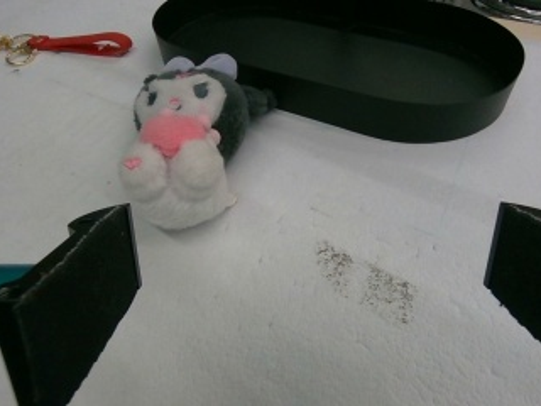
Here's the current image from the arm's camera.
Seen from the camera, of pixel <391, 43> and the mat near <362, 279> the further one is pixel <391, 43>.
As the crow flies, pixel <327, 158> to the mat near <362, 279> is 3.4 inches.
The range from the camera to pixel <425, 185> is 8.3 inches.
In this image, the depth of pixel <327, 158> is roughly 9.1 inches.
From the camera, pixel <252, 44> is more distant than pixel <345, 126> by 3.4 inches.
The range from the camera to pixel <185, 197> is 6.6 inches.
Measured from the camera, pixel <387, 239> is 7.4 inches away.
